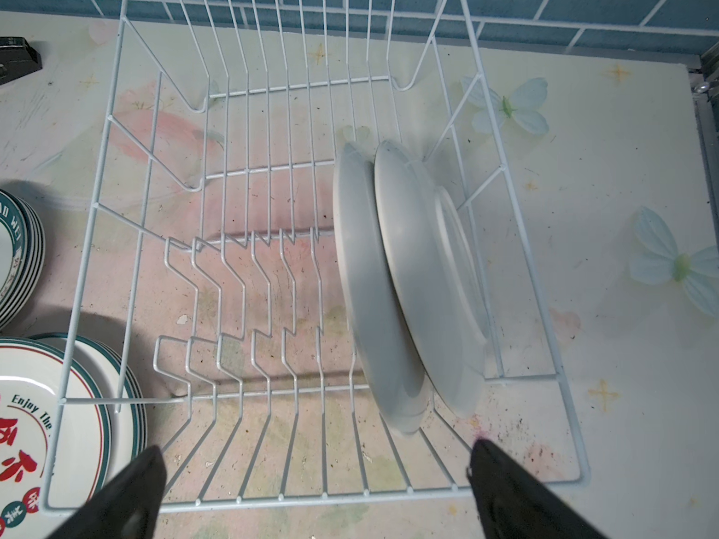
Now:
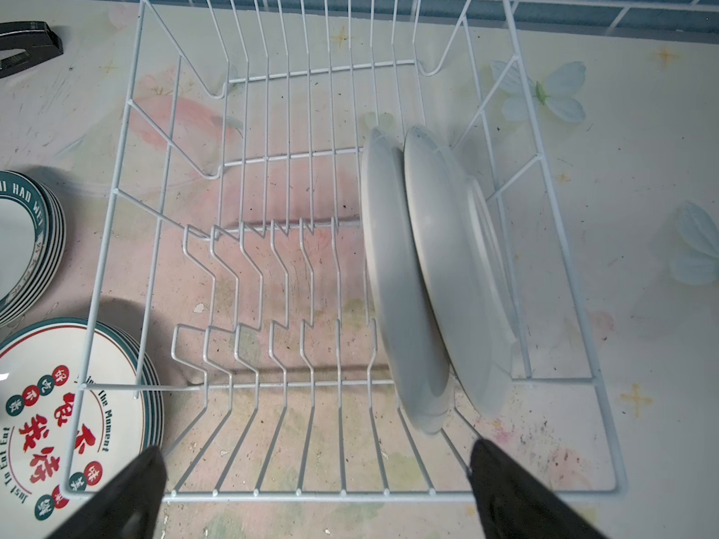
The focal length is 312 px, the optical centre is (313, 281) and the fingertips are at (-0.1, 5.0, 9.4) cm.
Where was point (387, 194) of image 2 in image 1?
[358, 205]
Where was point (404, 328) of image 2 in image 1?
[376, 332]
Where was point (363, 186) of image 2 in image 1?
[335, 198]
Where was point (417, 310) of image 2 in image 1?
[388, 314]
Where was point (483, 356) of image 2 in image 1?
[455, 357]
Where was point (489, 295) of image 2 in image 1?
[458, 298]
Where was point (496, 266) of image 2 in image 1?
[465, 271]
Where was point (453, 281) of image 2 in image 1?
[424, 286]
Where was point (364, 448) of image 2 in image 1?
[348, 453]
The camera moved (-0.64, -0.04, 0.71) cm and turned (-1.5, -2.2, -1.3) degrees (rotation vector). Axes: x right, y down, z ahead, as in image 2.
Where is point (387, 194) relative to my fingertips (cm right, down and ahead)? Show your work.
Match in image 1: (358, 205)
Lens distortion: small
Without the rotation = (358, 205) rotated by (1.5, 2.2, 1.3) degrees = (372, 197)
Parallax in x = 372 - 387 = -15 px
Pixels from centre = 372 - 313 = 59 px
Depth = (focal length * move right - pixels from centre * move ahead) / parallax = (312 * (-0.64) - 59 * 0.71) / (-15) = (-199.68 - 41.89) / (-15) = -241.57 / (-15) = 16.1 cm
Right of the camera: about 3.8 cm
Down from the camera: about -4.2 cm
From the fingertips = (right, down, depth) - fingertips = (3.8, -4.2, 16.1) - (-0.1, 5.0, 9.4) = (3.9, -9.2, 6.7) cm
Between the fingers? no
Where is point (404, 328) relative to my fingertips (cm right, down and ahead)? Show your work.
Match in image 1: (376, 332)
Lens distortion: small
Without the rotation = (376, 332) rotated by (1.5, 2.2, 1.3) degrees = (387, 326)
Parallax in x = 387 - 404 = -17 px
Pixels from centre = 387 - 313 = 74 px
Depth = (focal length * move right - pixels from centre * move ahead) / parallax = (312 * (-0.64) - 74 * 0.71) / (-17) = (-199.68 - 52.54) / (-17) = -252.22 / (-17) = 14.8 cm
Right of the camera = (x - centre x) * depth / focal length = (404 - 313) * 14.8 / 312 = 4.3 cm
Down from the camera = (y - centre y) * depth / focal length = (328 - 281) * 14.8 / 312 = 2.2 cm
From the fingertips = (right, down, depth) - fingertips = (4.3, 2.2, 14.8) - (-0.1, 5.0, 9.4) = (4.4, -2.8, 5.4) cm
Between the fingers? no
